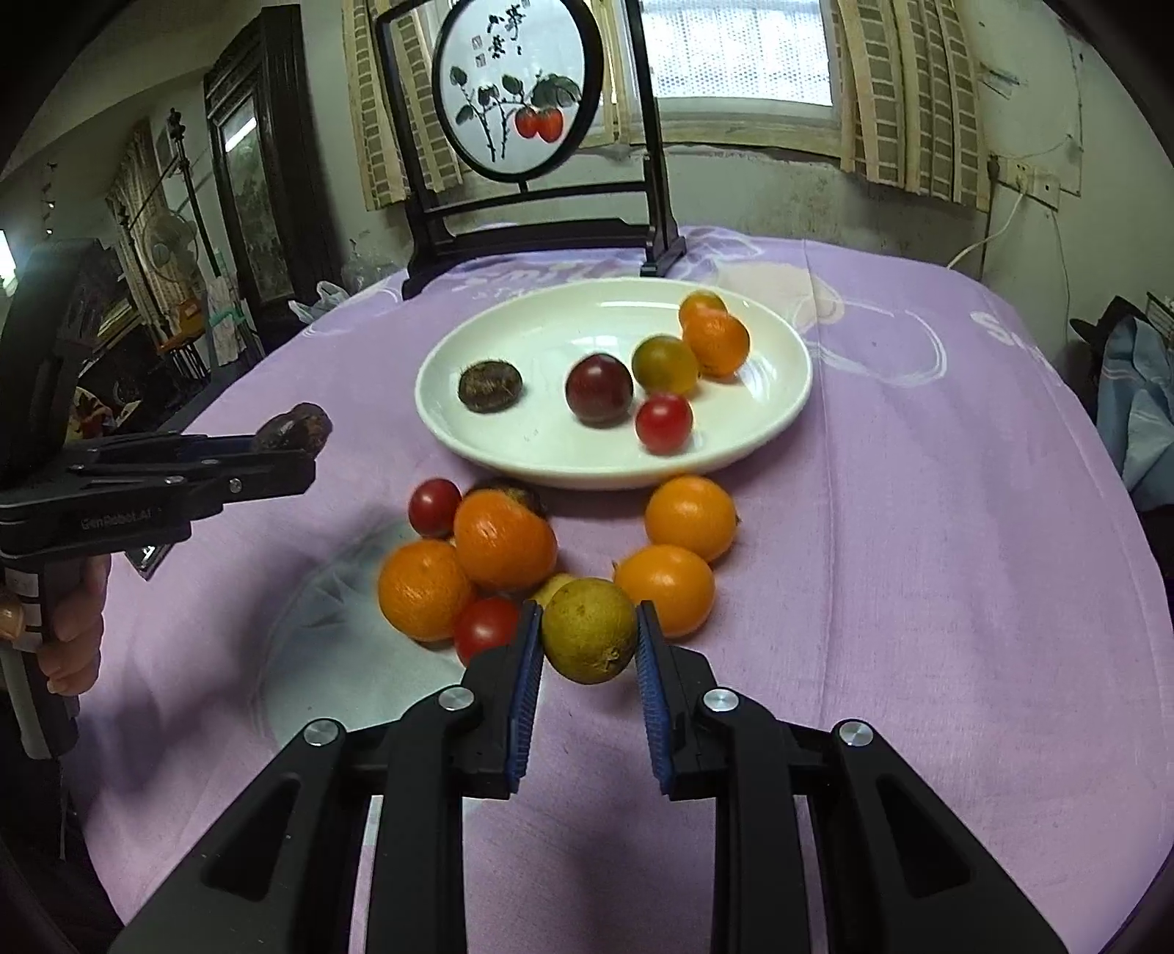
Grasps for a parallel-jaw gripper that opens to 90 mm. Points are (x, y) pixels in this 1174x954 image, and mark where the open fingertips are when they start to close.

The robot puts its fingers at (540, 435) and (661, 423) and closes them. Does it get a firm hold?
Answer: No

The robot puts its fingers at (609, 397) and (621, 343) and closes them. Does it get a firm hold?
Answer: No

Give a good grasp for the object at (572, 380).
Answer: [[544, 409], [658, 398]]

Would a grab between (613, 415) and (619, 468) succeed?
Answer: No

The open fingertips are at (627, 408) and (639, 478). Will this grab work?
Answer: No

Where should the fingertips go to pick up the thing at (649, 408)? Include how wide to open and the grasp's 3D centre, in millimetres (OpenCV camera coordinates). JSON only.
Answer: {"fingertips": [[624, 451], [699, 421]], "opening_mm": 47, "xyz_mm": [39, -34, 239]}

